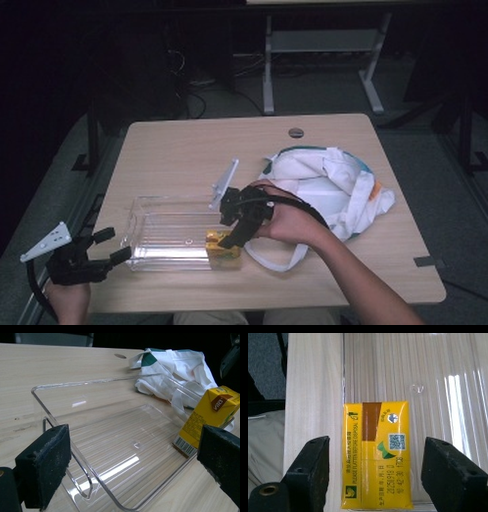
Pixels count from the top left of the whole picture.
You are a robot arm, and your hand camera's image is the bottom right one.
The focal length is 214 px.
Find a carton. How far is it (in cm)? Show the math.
Position in the image: (375, 453)
Edges: (374, 403), (377, 510)
Size in pixels = √((377 - 374)² + (510 - 403)²) = 107 px
True size ≈ 6.2 cm
Depth = focal length · true size / size in pixels = 214 · 6.2 / 107 = 12.4 cm
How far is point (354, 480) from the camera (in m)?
0.120
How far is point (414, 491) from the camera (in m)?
0.224
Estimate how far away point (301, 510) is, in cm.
7.0
